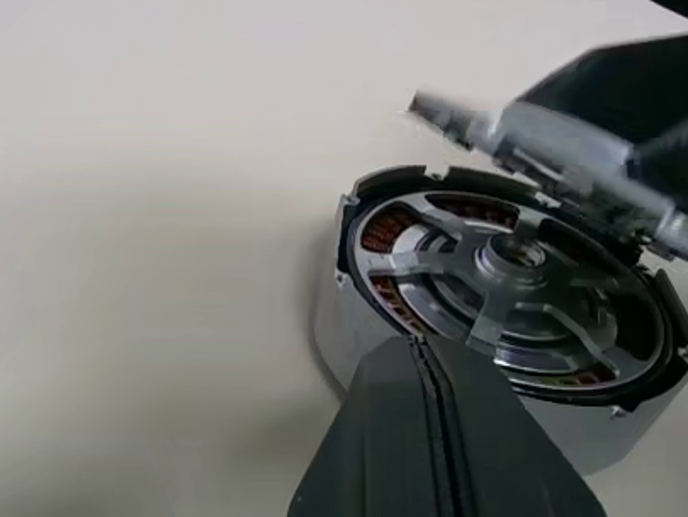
dist the spot at pixel 654,357 to the motor housing @ 507,310: 0.034 metres.
the motor housing @ 507,310 depth from viewpoint: 0.146 metres.
the spot at pixel 124,509-the spot at pixel 226,400 closer to camera: The spot at pixel 124,509.
